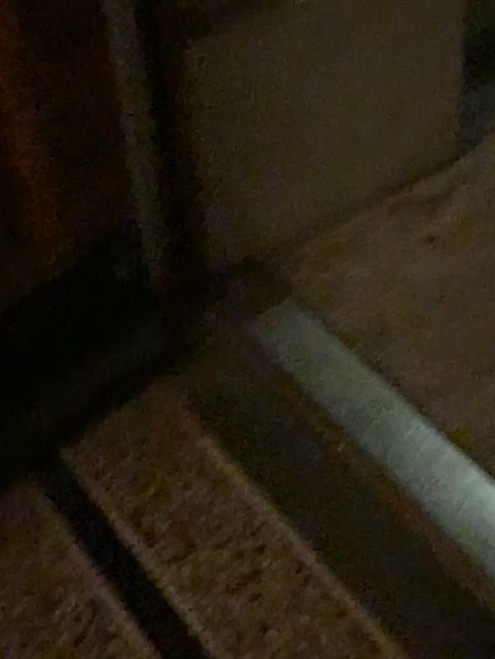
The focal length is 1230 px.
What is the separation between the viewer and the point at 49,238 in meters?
1.68

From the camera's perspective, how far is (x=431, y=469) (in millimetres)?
1771

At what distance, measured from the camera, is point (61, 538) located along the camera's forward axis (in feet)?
5.67

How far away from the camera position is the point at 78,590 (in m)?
1.68

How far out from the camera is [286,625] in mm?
1615

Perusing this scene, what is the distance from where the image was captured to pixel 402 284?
207 centimetres

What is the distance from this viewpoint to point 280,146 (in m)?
1.99

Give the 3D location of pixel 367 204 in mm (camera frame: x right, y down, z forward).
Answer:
(216, -225, 2201)

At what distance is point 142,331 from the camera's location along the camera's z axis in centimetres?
196

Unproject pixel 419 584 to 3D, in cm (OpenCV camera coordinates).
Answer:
(22, 33, 163)

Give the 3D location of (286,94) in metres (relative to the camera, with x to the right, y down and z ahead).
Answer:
(0.06, -0.37, 1.94)

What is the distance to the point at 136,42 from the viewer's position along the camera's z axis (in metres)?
1.69
